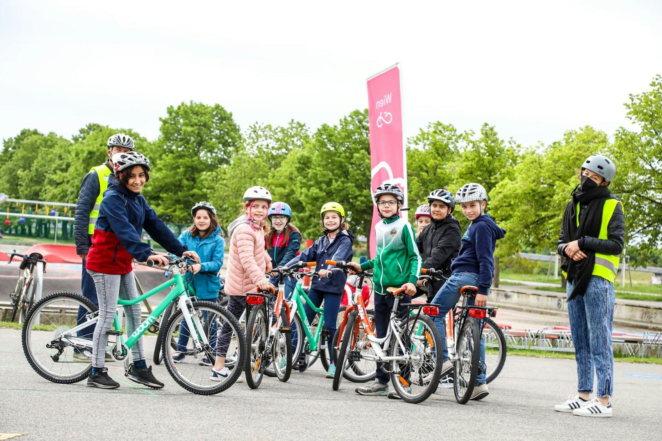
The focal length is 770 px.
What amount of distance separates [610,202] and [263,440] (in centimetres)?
358

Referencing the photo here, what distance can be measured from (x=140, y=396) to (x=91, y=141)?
76.4m

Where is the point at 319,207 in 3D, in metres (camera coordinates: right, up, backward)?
(-0.80, 0.87, -53.03)

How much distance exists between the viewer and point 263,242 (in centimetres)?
793

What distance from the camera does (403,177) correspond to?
37.0ft

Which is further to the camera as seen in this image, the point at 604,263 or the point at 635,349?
the point at 635,349

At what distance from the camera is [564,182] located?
35969 millimetres

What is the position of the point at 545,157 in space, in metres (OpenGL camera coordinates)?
(10.68, 3.14, -38.34)

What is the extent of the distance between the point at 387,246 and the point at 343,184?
1722 inches

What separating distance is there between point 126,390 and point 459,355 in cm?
297

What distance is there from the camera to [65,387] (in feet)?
21.5

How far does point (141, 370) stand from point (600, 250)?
13.2 ft

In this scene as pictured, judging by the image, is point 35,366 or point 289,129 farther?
point 289,129

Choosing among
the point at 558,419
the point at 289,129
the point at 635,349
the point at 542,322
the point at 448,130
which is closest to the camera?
the point at 558,419

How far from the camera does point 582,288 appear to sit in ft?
21.4

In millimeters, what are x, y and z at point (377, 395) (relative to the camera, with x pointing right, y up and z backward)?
(443, -1666, -7348)

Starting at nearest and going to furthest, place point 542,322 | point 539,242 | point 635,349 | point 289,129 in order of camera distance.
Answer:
point 635,349 → point 542,322 → point 539,242 → point 289,129

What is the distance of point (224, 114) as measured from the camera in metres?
69.9

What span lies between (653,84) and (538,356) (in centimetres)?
1990

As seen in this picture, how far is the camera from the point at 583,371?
668 cm

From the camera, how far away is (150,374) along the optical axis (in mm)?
6648

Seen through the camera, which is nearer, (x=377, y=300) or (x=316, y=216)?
(x=377, y=300)

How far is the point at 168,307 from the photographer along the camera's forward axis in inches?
289
